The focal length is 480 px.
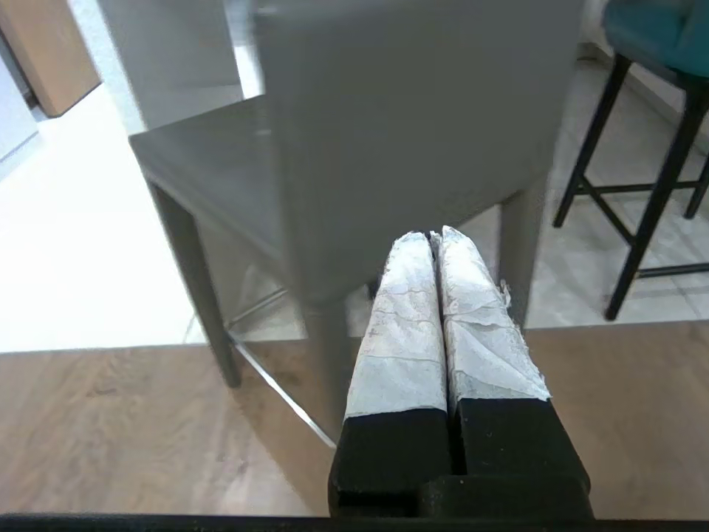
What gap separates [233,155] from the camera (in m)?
0.624

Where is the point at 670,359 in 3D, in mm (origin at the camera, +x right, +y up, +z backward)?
(699, -206, -1007)

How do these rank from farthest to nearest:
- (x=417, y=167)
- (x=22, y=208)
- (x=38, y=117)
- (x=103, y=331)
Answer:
(x=38, y=117)
(x=22, y=208)
(x=103, y=331)
(x=417, y=167)

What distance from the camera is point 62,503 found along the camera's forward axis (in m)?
0.912

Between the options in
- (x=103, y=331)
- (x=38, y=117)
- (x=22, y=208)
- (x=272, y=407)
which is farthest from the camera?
(x=38, y=117)

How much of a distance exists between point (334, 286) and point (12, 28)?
2.419m

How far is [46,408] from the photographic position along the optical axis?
42.26 inches

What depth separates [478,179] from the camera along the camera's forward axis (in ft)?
1.706

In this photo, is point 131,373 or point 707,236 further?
point 707,236

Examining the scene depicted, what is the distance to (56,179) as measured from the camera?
186.0 centimetres

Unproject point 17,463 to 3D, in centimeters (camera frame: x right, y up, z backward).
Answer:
(-65.9, -38.8, -98.0)

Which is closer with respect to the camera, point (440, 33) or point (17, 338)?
point (440, 33)

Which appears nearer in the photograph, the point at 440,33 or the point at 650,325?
the point at 440,33

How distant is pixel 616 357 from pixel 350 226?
871 mm

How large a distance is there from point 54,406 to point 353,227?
0.972 m

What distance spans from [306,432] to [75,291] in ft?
2.663

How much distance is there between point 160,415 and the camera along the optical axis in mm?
1031

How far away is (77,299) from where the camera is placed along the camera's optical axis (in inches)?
52.44

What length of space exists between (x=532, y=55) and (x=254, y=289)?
0.984 meters

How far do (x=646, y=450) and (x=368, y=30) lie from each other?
91.2 centimetres

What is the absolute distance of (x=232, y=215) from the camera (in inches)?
20.86

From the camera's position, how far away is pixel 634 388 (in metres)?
0.964

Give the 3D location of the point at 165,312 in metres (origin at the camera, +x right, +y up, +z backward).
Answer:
(-0.478, -0.120, -1.261)
